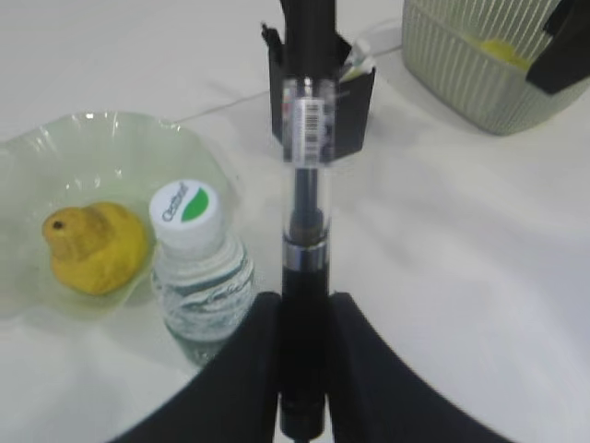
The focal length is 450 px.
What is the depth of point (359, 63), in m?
0.41
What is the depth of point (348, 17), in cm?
65.5
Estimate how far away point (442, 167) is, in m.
0.47
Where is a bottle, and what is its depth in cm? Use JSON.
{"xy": [204, 268], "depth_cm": 23.1}
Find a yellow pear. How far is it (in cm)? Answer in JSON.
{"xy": [97, 240], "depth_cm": 33.2}
